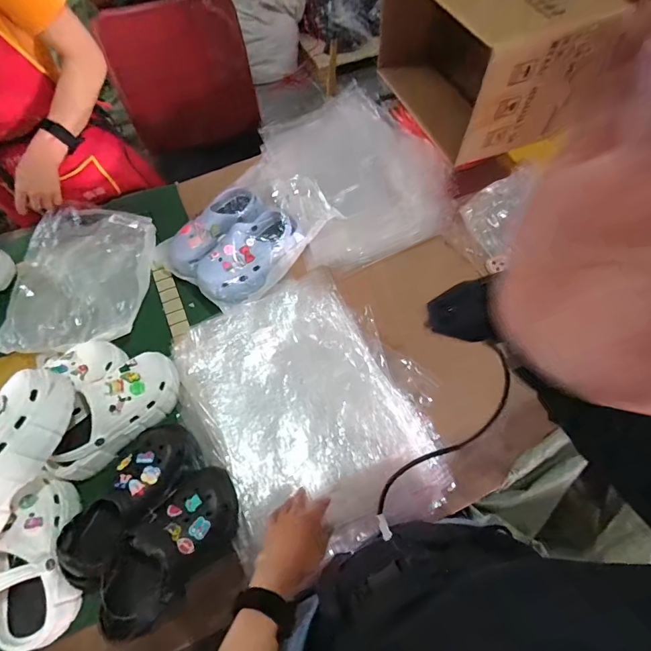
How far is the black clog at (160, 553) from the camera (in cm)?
59.4
